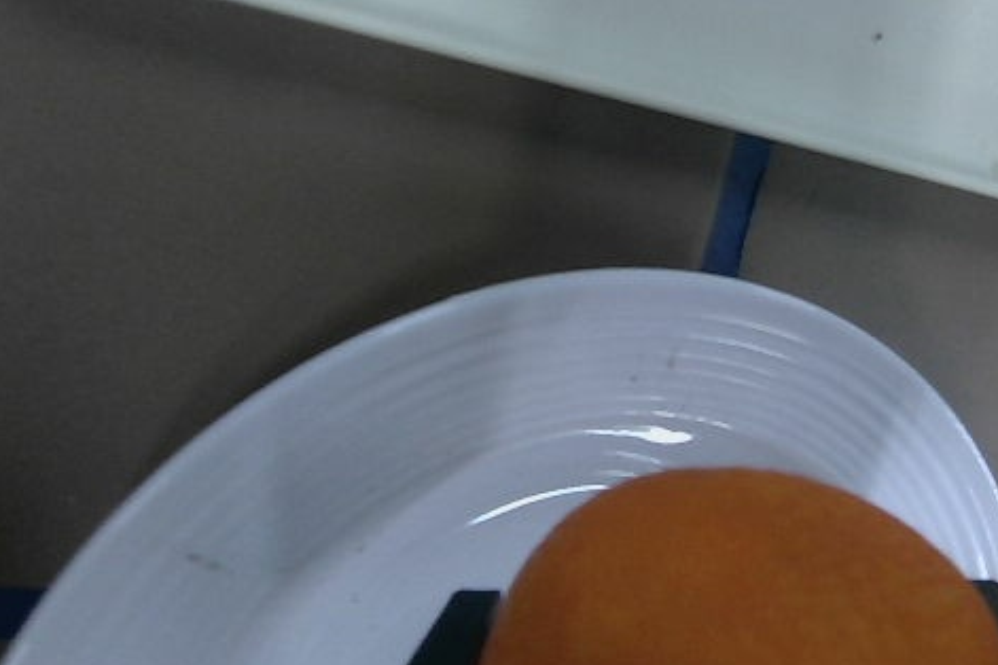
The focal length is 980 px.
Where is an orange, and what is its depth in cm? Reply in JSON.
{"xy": [749, 630], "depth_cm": 13.2}
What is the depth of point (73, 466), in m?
0.164
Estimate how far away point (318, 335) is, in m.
0.178
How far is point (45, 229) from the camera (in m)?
0.158
